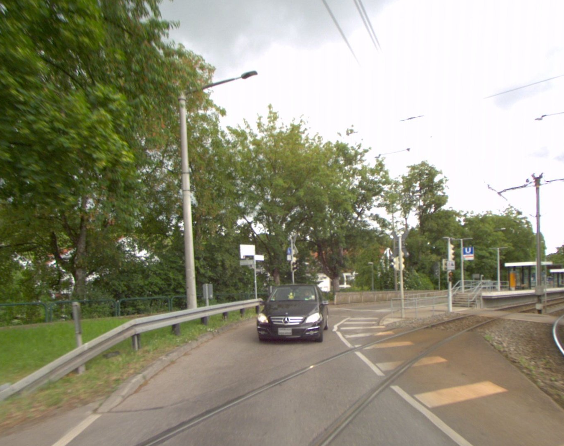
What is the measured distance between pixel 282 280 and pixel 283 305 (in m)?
19.3

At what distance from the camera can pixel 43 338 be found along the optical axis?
9.37m

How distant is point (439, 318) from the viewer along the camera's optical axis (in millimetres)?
17215

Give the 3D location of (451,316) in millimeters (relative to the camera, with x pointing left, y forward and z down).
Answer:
(-8476, 18187, 4648)

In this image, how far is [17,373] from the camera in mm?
6146

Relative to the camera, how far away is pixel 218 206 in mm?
21949

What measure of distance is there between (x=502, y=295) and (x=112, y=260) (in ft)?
95.4

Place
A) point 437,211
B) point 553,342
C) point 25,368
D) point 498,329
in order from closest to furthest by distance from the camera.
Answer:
point 25,368 → point 553,342 → point 498,329 → point 437,211

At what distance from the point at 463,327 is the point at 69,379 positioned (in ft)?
43.3

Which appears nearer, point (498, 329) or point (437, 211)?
point (498, 329)

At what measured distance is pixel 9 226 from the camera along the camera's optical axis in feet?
61.9

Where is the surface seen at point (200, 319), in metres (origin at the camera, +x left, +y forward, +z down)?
(2.42, 10.81, 2.84)

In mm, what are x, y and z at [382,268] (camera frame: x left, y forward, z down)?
(-12438, 46153, 5728)

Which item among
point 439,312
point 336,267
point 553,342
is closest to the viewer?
point 553,342

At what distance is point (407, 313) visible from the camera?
18.9 metres

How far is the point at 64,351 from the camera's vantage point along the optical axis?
25.5 ft

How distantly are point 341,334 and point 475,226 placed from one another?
59.1 meters

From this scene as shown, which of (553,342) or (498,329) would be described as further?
(498,329)

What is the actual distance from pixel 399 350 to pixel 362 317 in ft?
27.9

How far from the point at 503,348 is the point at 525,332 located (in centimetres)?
431

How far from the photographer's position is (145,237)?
980 inches

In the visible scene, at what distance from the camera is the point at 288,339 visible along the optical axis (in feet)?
34.0

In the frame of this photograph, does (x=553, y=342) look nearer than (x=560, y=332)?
Yes
